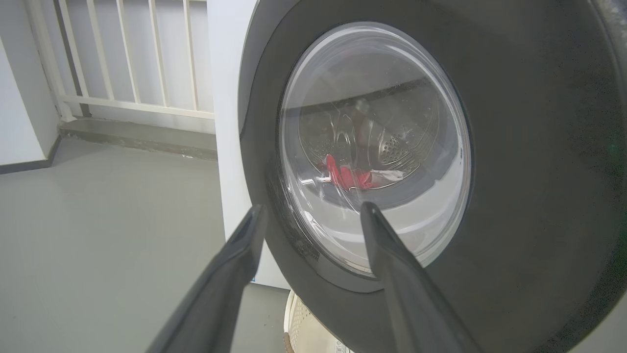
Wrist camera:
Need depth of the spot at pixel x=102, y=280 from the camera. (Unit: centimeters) Around 66.2 cm.
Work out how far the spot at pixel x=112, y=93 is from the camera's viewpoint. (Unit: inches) 52.0 in from the camera.
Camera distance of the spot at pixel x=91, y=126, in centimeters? I'd estimate 145.2 cm.
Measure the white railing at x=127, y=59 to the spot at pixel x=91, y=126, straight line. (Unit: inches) ~22.6 in
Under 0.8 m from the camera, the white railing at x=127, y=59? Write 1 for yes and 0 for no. 0
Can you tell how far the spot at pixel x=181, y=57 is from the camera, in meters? The spot at pixel x=181, y=57 sits about 1.207 m away.
